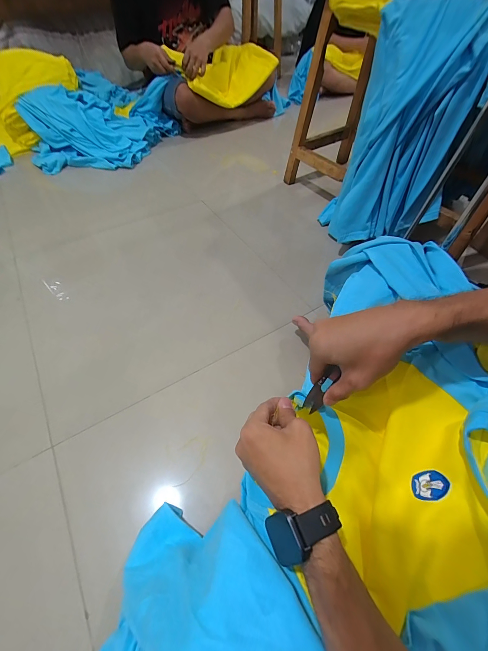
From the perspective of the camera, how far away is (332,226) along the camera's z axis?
86.4 cm

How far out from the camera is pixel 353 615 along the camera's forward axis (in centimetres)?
21.9

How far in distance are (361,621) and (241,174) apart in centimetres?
170.8

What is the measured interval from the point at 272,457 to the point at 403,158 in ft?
2.337

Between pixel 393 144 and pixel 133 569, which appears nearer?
pixel 133 569

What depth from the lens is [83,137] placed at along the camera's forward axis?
1147mm

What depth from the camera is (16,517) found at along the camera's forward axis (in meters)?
0.451

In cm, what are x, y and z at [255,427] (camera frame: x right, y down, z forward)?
(1.2, 10.9, 30.7)

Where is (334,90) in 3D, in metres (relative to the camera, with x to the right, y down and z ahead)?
(0.580, -1.495, 1.801)

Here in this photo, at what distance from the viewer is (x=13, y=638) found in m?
0.373

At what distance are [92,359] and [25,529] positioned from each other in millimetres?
311

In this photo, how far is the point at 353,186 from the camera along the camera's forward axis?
28.64 inches

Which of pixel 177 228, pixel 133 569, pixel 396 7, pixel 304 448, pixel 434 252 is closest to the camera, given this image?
pixel 304 448

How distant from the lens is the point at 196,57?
1189 millimetres

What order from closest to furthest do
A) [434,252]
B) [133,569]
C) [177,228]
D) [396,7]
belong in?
[133,569]
[434,252]
[396,7]
[177,228]

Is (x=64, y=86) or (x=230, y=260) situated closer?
(x=230, y=260)

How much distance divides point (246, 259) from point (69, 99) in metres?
1.082

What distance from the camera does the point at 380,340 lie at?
0.279 metres

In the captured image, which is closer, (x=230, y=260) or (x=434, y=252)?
(x=434, y=252)

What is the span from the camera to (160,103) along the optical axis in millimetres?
1301

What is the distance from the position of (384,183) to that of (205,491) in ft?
2.523

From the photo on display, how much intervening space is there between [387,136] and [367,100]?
0.352 feet

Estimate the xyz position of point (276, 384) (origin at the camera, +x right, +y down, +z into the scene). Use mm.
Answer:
(67, 120, 588)
